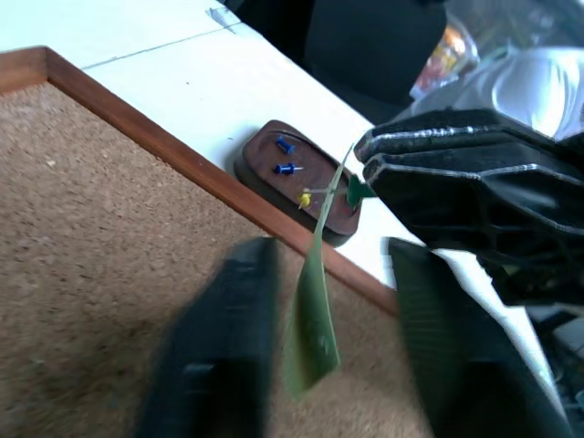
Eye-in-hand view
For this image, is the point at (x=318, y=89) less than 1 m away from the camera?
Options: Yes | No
Yes
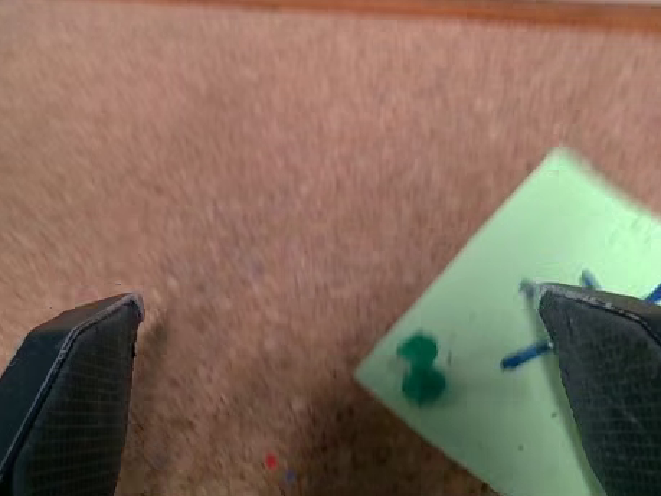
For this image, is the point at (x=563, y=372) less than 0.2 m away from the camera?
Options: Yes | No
Yes
